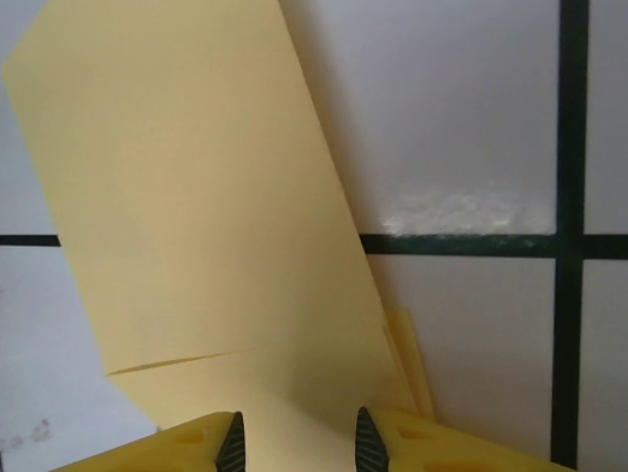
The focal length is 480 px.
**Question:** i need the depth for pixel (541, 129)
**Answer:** approx. 0.077 metres

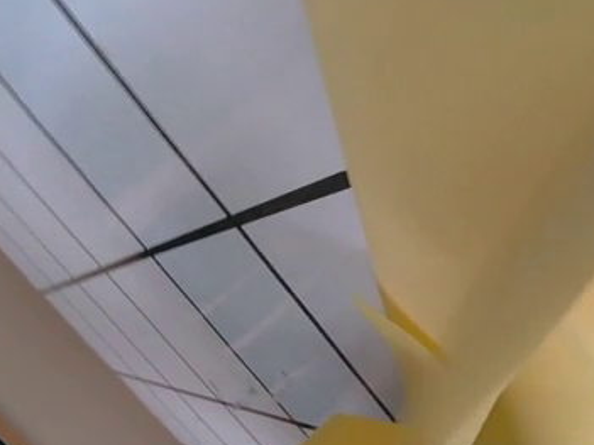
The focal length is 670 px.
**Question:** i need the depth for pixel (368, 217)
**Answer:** approx. 0.142 metres

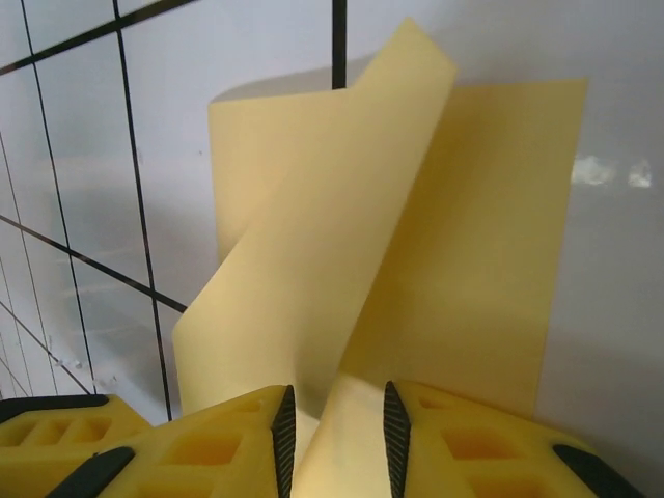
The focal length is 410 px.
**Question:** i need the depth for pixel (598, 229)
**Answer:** approx. 0.061 metres

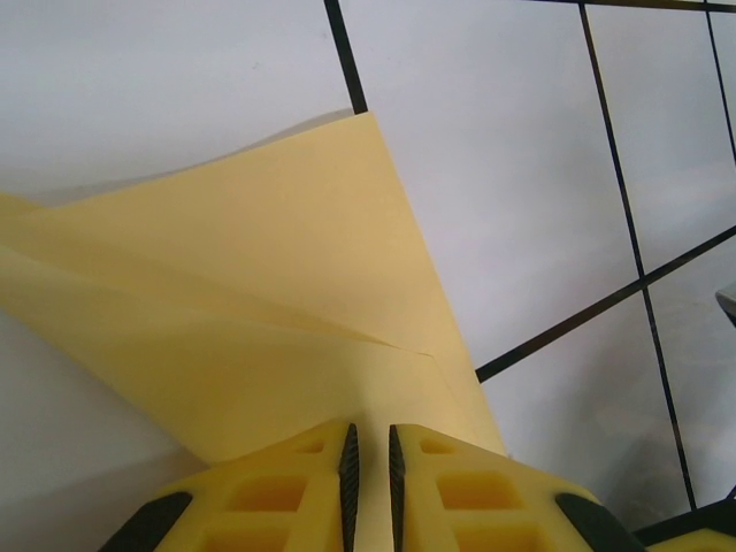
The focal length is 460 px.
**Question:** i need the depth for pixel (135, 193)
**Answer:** approx. 0.078 metres

